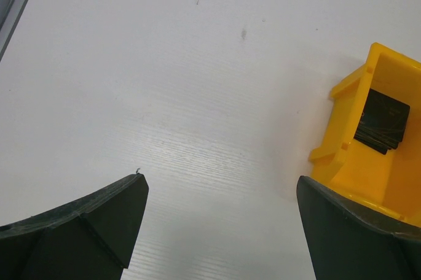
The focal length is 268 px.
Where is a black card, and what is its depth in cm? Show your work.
Position in the image: (383, 119)
Opposite edges: (374, 149), (391, 97)
Size in the image = √((391 − 374)² + (149 − 97)²) = 55 px
Physical size ≈ 7.1 cm
Distance from the camera = focal length × physical size ÷ size in the image = 268 × 7.1 ÷ 55 = 34.6 cm
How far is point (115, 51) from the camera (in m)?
0.328
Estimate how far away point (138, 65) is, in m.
0.328
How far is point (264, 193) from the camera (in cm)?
32.1
